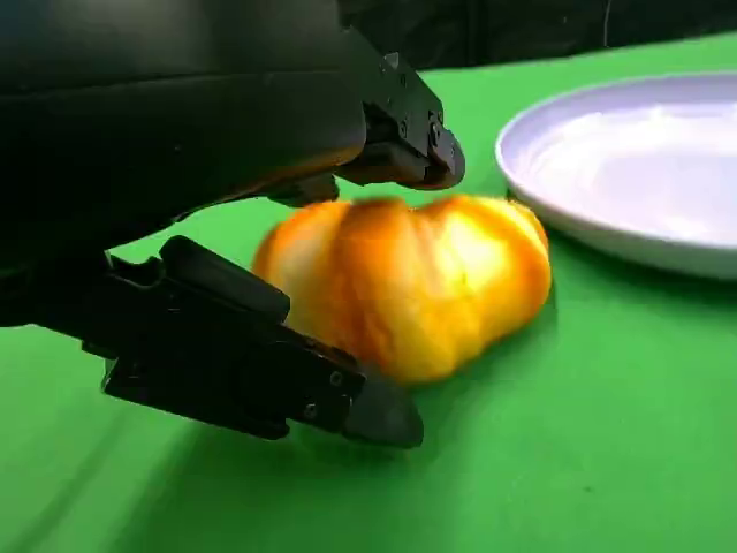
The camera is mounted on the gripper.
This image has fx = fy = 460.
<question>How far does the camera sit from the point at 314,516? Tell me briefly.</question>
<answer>Estimated at 111 millimeters.</answer>
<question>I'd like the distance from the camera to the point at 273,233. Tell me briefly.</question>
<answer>Somewhere near 149 millimeters.</answer>
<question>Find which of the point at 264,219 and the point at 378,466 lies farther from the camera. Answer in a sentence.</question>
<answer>The more distant is the point at 264,219.</answer>
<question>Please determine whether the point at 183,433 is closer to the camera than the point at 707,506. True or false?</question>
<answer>false</answer>
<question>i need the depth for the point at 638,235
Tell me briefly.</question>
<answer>Somewhere near 147 millimeters.</answer>
